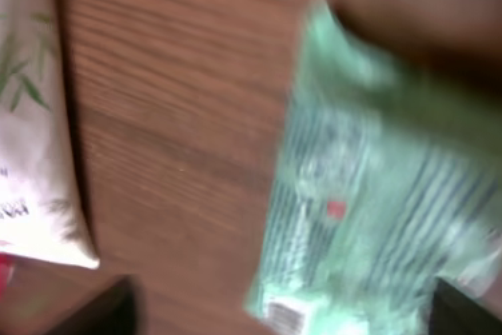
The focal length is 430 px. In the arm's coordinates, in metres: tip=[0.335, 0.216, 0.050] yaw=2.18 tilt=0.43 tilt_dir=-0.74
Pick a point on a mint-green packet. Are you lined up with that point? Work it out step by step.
Mint-green packet: pixel (422, 174)
Where the gripper would land: (331, 207)
Error right in the picture ≈ 0.022 m
Error up in the picture ≈ 0.016 m
Picture right, in the arm's axes = (cos(yaw), sin(yaw)) = (cos(2.18), sin(2.18)) = (-0.572, 0.820)
Picture up, in the arm's axes = (-sin(yaw), cos(yaw)) = (-0.820, -0.572)
Move = error right × picture right + error up × picture up = 0.022 × (-0.572, 0.820) + 0.016 × (-0.820, -0.572) = (-0.026, 0.009) m
Goal = tip + move = (0.335, 0.216) + (-0.026, 0.009) = (0.309, 0.225) m
Length of the move = √((-0.026)² + 0.009²) = 0.028 m
Lined up (within 0.02 m)? 0.028 ≥ 0.02, so no
